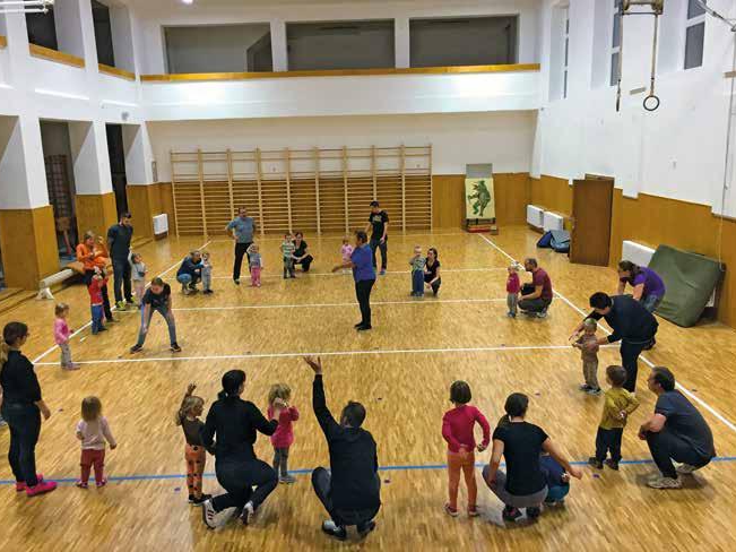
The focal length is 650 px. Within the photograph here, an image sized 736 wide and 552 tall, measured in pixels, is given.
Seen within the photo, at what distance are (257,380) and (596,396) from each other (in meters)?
4.40

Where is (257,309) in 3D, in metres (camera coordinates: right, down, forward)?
(-2.16, 0.65, 12.63)

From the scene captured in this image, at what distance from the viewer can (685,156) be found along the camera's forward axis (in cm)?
1199

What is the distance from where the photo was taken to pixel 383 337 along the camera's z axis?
10.6 meters

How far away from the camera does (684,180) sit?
12.1 meters

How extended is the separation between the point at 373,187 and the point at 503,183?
462 centimetres

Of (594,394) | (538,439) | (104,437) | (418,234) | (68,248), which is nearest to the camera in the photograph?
(538,439)

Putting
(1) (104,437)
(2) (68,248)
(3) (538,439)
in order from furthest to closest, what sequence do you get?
(2) (68,248) → (1) (104,437) → (3) (538,439)

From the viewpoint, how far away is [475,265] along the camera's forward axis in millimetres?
16228

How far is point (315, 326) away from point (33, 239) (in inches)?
286

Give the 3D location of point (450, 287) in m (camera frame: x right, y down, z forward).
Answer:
(1.77, 0.25, 13.89)

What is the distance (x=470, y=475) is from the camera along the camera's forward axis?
553cm

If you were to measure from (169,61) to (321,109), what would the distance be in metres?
6.03

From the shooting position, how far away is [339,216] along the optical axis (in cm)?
2325

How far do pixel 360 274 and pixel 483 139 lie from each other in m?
13.8

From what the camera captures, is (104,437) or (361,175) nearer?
(104,437)

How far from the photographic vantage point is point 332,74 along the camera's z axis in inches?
849

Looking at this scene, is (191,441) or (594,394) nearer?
(191,441)

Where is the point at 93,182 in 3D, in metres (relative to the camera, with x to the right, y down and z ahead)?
(-7.55, -2.56, 17.79)

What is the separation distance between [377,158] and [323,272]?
8079mm

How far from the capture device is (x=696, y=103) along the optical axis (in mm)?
11536

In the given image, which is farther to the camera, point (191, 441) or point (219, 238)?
point (219, 238)

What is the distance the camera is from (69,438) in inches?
287
